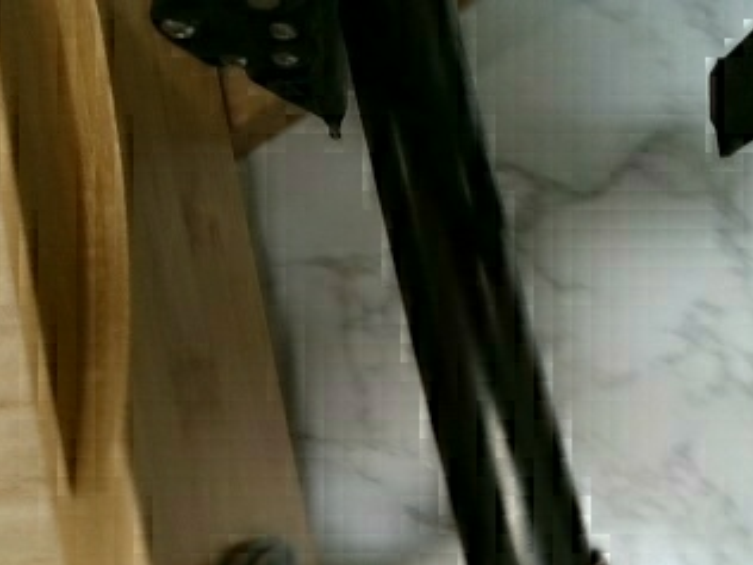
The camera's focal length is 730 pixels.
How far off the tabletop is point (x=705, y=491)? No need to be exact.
0 inches.
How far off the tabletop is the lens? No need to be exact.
9 inches.
